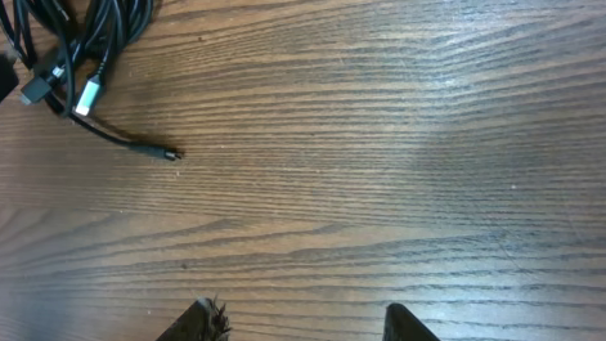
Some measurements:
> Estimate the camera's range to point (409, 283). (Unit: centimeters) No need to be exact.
around 22 centimeters
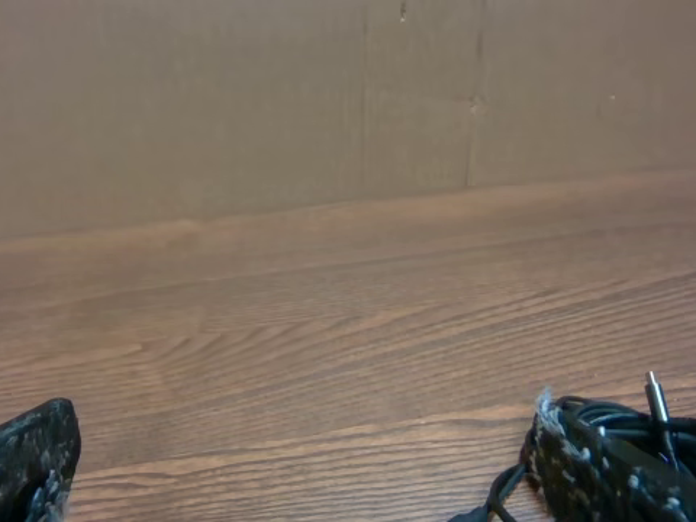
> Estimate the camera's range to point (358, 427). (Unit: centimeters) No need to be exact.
around 31 centimeters
